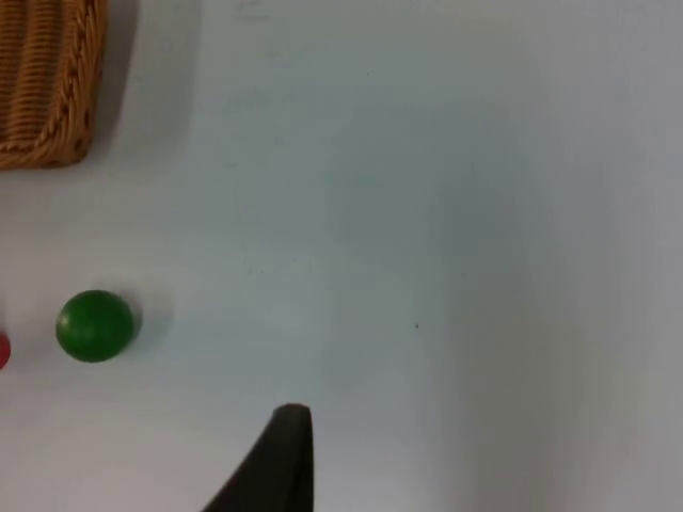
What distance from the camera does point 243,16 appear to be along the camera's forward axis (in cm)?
47.5

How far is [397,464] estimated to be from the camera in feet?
1.257

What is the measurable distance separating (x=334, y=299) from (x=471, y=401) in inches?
4.10

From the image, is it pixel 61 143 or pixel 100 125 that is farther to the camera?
pixel 100 125

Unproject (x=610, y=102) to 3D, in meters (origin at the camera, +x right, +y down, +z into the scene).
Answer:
(0.175, -0.112, 0.426)

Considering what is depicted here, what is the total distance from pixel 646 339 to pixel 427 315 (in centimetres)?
12.7

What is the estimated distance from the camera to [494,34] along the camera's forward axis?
44.9cm

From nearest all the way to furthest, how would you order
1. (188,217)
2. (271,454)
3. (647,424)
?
1. (271,454)
2. (647,424)
3. (188,217)

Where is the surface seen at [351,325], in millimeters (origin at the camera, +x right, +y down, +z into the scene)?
(7, 32, 407)

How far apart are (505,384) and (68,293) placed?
0.287 metres

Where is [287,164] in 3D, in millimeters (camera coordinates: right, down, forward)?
(-36, -75, 441)

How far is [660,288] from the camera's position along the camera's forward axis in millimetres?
392

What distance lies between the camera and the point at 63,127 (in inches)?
15.47

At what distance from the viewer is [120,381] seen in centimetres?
41.5

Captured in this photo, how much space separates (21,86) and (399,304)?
0.306m

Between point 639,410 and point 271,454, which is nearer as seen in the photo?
point 271,454

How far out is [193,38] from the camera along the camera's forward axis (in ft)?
1.557

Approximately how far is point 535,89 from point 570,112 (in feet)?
0.092

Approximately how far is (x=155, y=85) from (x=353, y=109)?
0.145m

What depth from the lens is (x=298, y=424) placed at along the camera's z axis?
4.13 inches

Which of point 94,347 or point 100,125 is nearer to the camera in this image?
point 94,347

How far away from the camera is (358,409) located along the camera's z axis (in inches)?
15.50

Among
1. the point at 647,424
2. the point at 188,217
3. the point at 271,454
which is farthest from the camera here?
the point at 188,217
